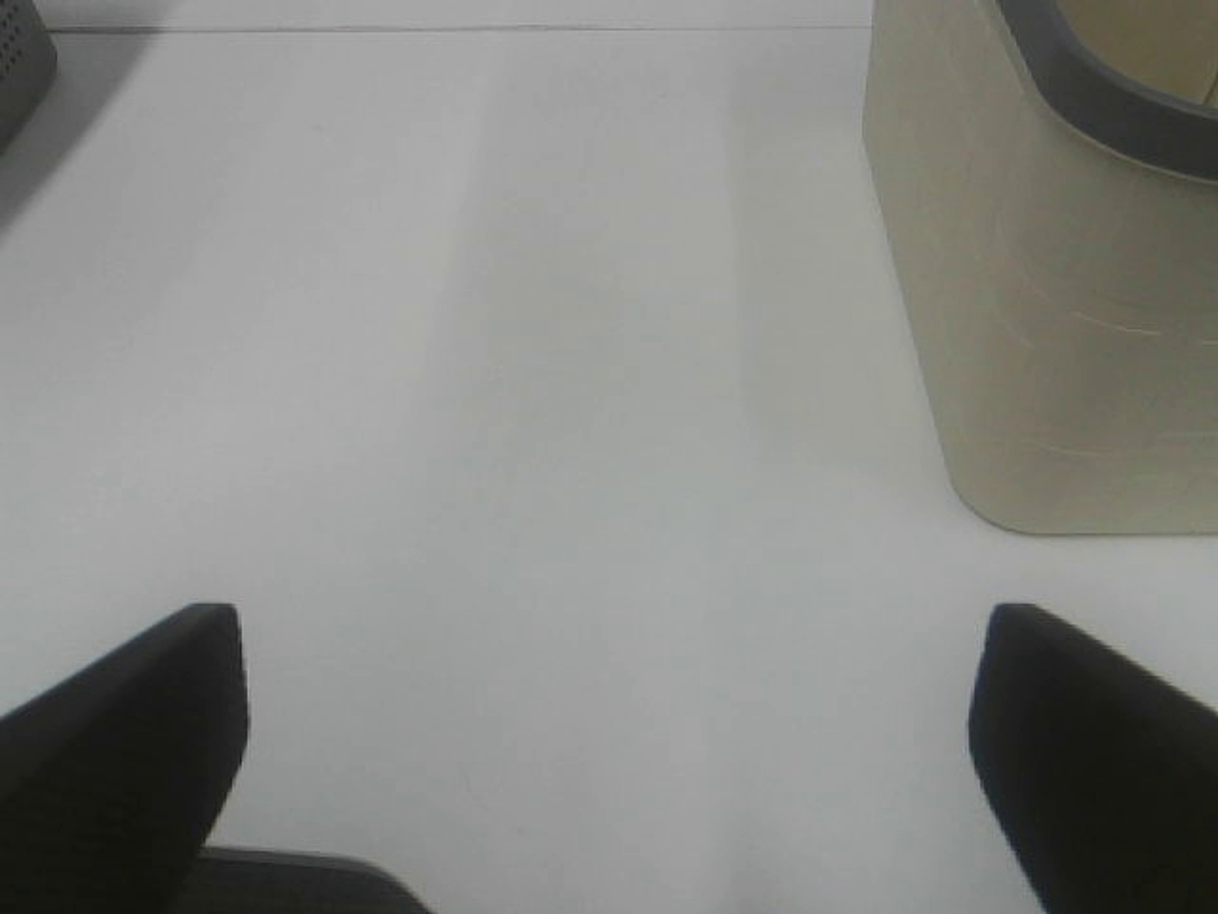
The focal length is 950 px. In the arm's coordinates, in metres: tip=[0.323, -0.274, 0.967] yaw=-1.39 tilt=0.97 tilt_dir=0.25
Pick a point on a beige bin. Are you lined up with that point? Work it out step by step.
Beige bin: pixel (1028, 307)
Where the gripper would land if lowered straight down: below the image
Error right in the image ~ 0.133 m
Error up in the image ~ 0.170 m
Image right, in the arm's axes = (cos(yaw), sin(yaw)) = (cos(-1.39), sin(-1.39)) = (0.180, -0.984)
Image up, in the arm's axes = (-sin(yaw), cos(yaw)) = (0.984, 0.180)
Move = error right * image right + error up * image up = 0.133 * (0.180, -0.984) + 0.170 * (0.984, 0.180) = (0.191, -0.100) m
Goal = tip + move = (0.323, -0.274) + (0.191, -0.100) = (0.514, -0.374) m
Distance to move = sqrt(0.191**2 + (-0.100)**2) = 0.216 m
Lined up (within 0.02 m)? 0.216 >= 0.02, so no
